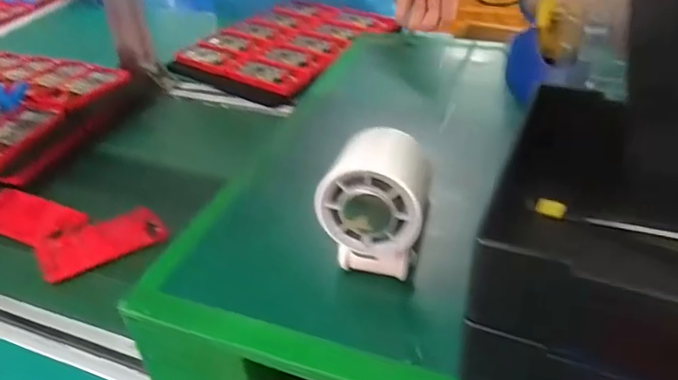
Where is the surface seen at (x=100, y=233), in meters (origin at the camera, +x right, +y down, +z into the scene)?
(-0.252, 0.046, 0.579)

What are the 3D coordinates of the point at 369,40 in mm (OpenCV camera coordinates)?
(36, -179, 670)

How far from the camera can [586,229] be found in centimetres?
32.9

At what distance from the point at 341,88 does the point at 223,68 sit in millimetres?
310

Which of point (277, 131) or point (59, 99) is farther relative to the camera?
point (59, 99)

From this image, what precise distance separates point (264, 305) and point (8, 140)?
17.03 inches

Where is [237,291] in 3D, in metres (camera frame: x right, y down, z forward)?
(-0.076, 0.076, 0.414)

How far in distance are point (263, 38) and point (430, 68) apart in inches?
15.27

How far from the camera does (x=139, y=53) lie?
82.0cm

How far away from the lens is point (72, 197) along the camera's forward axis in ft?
3.151

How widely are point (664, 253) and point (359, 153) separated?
0.177m

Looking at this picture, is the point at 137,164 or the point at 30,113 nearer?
the point at 30,113

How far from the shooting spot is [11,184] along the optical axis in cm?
64.0

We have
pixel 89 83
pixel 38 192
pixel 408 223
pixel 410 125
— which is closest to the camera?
pixel 408 223

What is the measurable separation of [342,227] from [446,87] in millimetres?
333

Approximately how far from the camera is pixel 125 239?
56.5cm

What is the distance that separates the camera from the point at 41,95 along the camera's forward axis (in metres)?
0.725

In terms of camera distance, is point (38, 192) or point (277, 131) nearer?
point (277, 131)

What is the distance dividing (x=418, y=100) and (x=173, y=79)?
1.352 feet

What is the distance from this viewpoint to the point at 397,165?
0.339 meters

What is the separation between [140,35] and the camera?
81.6cm

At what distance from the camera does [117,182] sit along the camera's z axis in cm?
97.4

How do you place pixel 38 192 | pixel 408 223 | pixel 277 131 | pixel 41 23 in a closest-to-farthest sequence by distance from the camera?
1. pixel 408 223
2. pixel 277 131
3. pixel 38 192
4. pixel 41 23
